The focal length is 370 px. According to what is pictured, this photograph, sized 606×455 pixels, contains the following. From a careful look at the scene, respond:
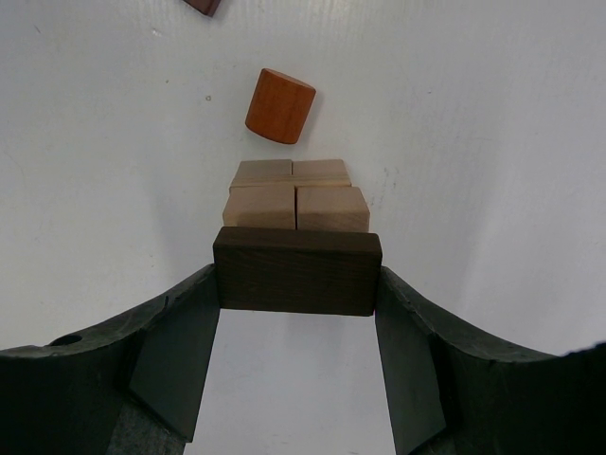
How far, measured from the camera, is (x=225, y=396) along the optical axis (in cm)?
30.4

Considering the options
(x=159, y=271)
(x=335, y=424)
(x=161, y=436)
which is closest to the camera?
(x=161, y=436)

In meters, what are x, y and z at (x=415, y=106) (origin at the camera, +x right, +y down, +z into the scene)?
(0.059, -0.067, 0.208)

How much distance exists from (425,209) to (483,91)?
7.6 cm

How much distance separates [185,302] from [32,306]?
221 millimetres

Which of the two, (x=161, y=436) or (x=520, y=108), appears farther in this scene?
(x=520, y=108)

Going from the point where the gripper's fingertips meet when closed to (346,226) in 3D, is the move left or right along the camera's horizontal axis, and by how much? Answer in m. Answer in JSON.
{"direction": "right", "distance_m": 0.020}

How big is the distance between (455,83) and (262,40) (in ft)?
0.351

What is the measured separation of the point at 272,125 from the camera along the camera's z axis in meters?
0.183

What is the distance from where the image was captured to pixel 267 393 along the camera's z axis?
1.001 feet

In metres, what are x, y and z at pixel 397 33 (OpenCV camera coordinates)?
(0.045, -0.099, 0.191)

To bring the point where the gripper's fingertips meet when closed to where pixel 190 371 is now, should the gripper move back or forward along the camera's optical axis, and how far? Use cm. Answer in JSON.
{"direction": "back", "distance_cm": 3.8}

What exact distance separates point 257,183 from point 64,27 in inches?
4.91

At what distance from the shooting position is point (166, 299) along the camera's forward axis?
0.105 metres

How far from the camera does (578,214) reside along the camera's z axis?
9.60 inches

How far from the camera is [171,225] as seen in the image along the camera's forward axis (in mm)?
234

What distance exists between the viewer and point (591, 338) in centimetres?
29.5

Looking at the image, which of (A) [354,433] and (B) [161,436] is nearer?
(B) [161,436]

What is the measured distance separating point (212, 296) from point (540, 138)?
0.680ft

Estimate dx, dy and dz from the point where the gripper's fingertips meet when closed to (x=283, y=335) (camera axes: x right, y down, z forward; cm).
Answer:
(-1.5, 6.3, 12.9)

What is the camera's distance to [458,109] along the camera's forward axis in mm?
210

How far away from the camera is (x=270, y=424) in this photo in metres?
0.322

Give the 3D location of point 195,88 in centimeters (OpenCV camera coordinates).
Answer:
(-6.2, -7.4, 19.9)

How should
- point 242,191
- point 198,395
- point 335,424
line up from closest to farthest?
point 198,395, point 242,191, point 335,424

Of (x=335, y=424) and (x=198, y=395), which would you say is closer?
(x=198, y=395)

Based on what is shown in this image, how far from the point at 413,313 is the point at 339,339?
20.0 cm

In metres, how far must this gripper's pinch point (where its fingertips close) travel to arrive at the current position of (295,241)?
0.017
